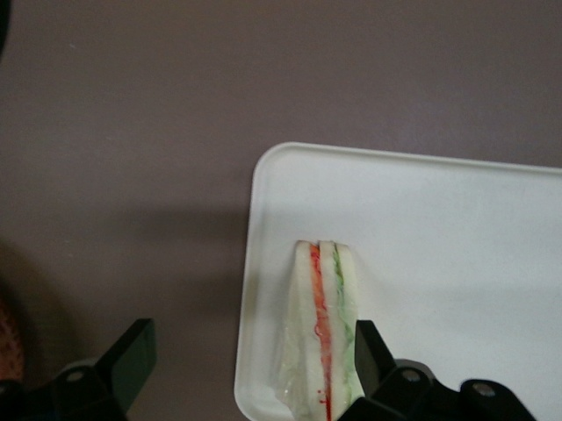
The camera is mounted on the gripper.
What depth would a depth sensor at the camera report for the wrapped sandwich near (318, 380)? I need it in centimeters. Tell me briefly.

It's roughly 23.3 centimetres from the lens.

